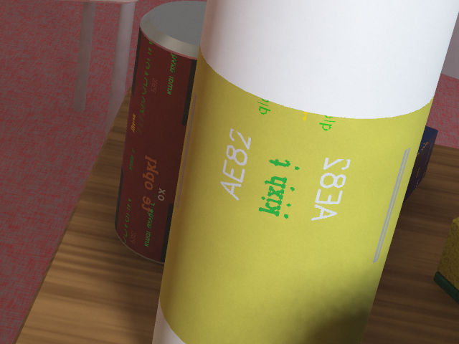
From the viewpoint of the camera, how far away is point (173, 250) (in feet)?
1.298

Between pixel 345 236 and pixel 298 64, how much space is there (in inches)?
2.77

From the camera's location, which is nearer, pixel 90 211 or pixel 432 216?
pixel 90 211

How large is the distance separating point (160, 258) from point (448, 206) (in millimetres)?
201

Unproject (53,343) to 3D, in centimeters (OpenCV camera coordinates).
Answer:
(-7.8, 7.6, 44.4)

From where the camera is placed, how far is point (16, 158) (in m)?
2.156

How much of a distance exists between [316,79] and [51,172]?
6.074 ft

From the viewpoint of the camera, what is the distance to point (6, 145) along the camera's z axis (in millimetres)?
2195

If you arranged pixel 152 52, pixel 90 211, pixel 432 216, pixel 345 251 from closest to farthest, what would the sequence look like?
1. pixel 345 251
2. pixel 152 52
3. pixel 90 211
4. pixel 432 216

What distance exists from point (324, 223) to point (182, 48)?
0.433ft

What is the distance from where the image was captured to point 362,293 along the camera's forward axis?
0.385m

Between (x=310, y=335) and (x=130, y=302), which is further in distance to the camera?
(x=130, y=302)

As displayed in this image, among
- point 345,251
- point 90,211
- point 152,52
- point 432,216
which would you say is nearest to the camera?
point 345,251

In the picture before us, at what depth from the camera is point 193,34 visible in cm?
45.8

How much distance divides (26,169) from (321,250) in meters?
1.825

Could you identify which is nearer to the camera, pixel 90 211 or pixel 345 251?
pixel 345 251

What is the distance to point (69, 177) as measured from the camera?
2126 millimetres

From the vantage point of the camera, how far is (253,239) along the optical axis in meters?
0.359

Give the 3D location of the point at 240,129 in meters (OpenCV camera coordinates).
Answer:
(0.004, -0.015, 0.344)

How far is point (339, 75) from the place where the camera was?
32.4 cm

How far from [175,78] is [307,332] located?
0.138 m

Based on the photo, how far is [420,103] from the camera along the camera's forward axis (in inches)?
13.63

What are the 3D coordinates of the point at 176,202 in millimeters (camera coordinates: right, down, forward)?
(-21, 12, 391)
